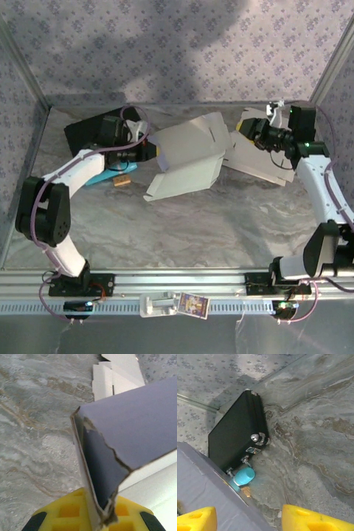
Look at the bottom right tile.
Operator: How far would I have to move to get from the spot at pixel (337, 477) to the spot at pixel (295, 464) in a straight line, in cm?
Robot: roughly 10.7 centimeters
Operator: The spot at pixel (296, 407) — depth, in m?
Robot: roughly 0.469 meters
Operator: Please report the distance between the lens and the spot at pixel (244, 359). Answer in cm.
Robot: roughly 55.5 centimeters
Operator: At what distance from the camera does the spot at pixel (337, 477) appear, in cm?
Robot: roughly 34.3 centimeters
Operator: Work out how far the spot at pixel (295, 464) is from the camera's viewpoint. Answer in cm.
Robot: roughly 42.7 centimeters
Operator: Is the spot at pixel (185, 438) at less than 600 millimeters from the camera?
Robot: no
